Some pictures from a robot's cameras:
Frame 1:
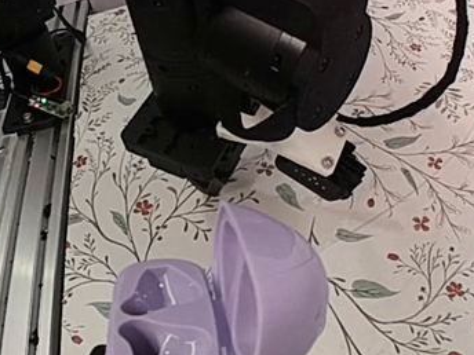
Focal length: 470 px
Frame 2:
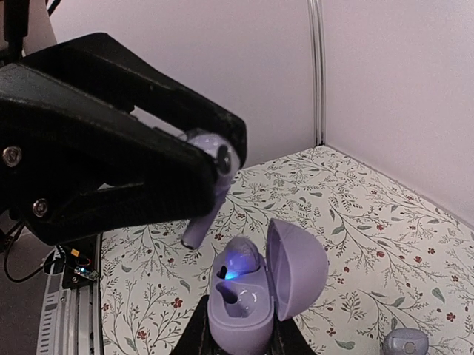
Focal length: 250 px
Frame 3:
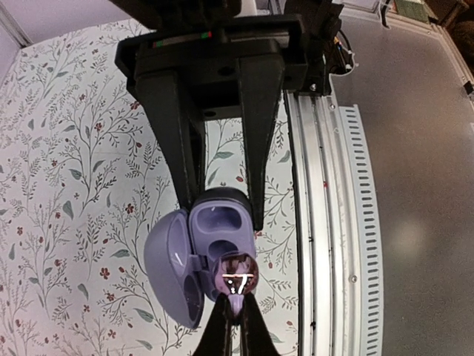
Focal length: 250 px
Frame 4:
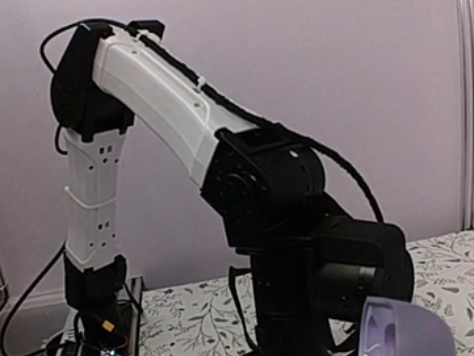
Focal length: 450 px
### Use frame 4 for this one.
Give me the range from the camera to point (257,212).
30.3 centimetres

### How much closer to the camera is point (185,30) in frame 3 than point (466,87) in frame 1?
30.9 centimetres

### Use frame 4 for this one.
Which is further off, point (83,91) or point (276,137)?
Point (83,91)

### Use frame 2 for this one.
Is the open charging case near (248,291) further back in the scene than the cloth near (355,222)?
No

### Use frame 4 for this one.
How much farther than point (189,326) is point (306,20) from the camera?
15.4 centimetres

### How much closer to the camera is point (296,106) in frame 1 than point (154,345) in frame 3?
10.7 centimetres

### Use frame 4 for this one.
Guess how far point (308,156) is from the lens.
33.4 centimetres

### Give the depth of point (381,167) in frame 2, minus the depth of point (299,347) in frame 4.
30.3 centimetres

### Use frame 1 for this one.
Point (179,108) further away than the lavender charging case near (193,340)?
Yes

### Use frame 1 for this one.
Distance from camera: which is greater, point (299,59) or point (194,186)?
Point (194,186)

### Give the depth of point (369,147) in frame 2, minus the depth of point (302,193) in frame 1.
29.0 centimetres

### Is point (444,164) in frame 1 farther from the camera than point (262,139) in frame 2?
No

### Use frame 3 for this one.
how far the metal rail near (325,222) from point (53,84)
59.3 centimetres

